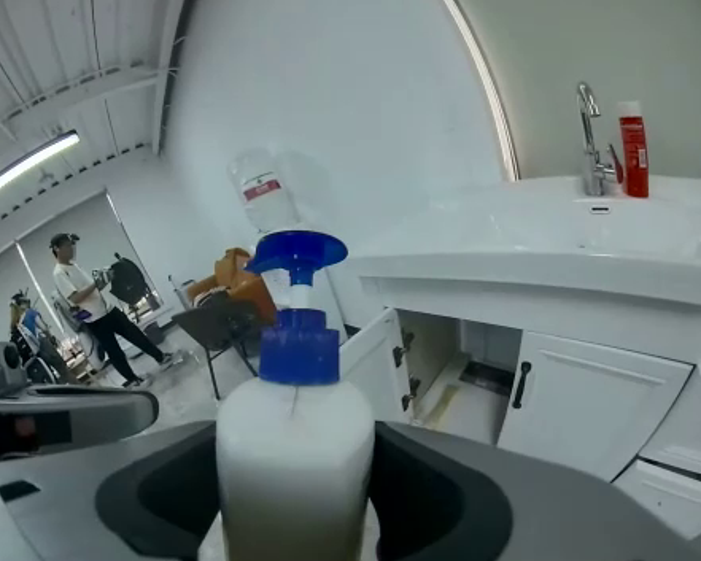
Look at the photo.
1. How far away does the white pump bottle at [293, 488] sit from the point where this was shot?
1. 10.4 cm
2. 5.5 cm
2.
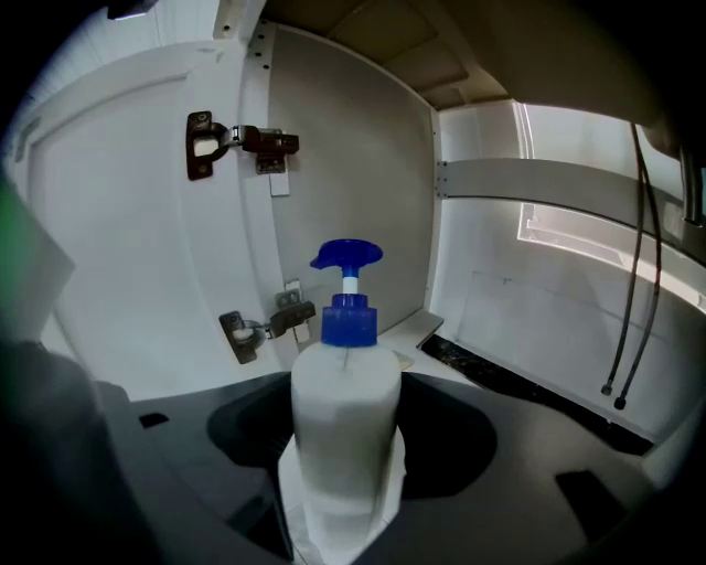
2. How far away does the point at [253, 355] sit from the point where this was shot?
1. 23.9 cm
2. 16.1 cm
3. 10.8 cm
2.
